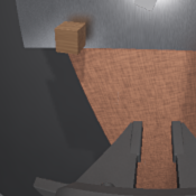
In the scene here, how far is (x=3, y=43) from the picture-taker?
1454 millimetres

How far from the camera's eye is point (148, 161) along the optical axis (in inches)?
22.75

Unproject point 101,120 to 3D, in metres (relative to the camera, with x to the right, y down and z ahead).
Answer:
(0.007, 0.057, 0.506)

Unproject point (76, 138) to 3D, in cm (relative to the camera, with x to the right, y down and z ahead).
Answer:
(-21.6, 38.9, 190.1)

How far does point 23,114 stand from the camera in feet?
6.27

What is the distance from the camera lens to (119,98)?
1.465 feet

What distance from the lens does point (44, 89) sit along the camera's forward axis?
5.292 ft

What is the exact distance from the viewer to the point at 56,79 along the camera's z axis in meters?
1.51

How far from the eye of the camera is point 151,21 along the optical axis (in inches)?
12.64

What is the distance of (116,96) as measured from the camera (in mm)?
446

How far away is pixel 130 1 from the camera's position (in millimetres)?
310

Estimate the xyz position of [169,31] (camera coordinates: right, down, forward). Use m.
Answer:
(0.127, -0.118, 0.323)
